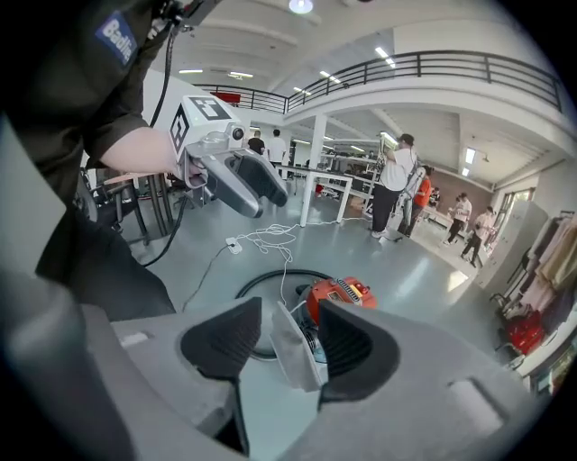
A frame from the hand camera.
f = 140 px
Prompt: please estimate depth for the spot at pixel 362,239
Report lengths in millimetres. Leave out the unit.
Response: 1516

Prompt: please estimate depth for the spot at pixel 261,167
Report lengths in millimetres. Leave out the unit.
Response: 188

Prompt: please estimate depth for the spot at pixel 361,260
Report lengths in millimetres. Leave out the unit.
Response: 1150

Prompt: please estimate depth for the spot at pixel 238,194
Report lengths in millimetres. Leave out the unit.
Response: 144

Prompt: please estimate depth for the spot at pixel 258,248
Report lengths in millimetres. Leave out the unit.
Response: 1145

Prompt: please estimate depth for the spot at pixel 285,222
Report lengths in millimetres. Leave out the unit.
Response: 1663

